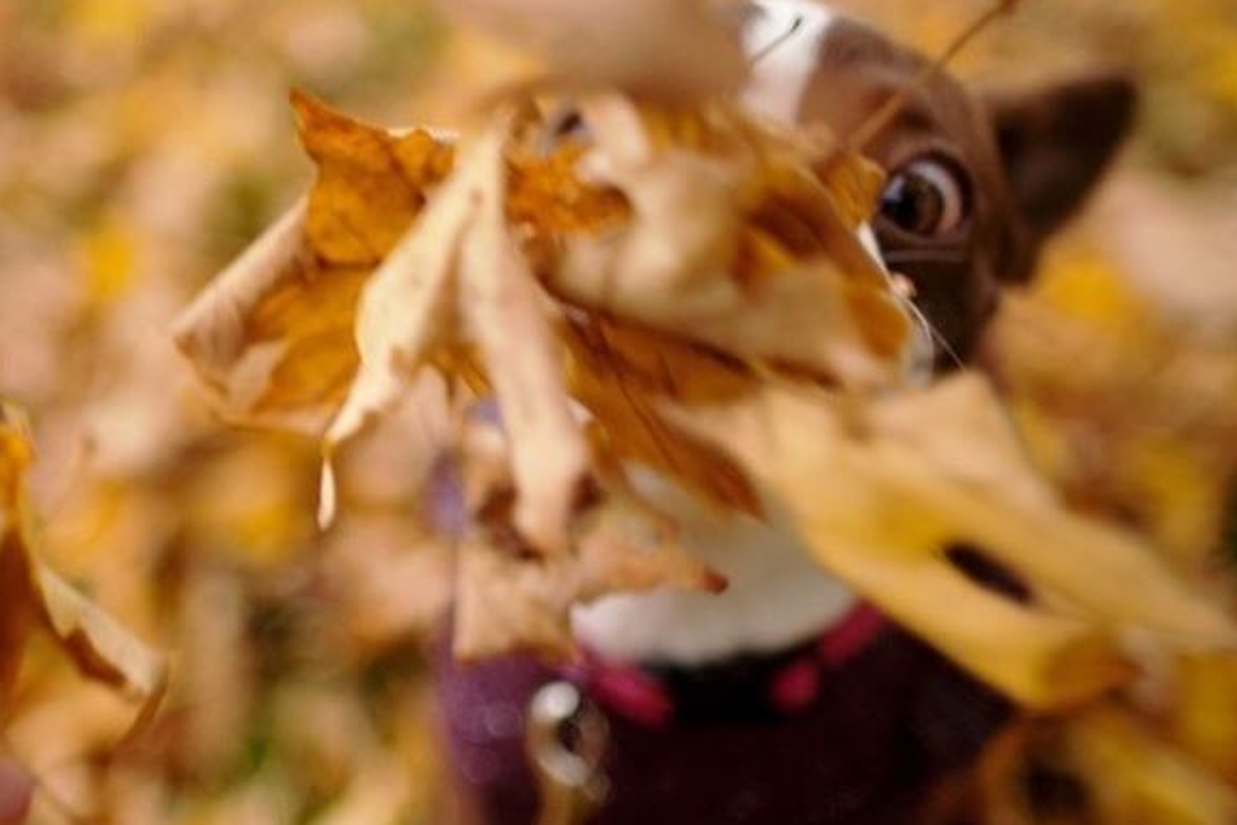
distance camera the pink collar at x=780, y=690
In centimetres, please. About 38.3 cm.
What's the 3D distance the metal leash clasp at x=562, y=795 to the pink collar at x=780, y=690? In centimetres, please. About 6.3 cm.
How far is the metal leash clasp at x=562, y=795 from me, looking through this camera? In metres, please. About 0.394 m.
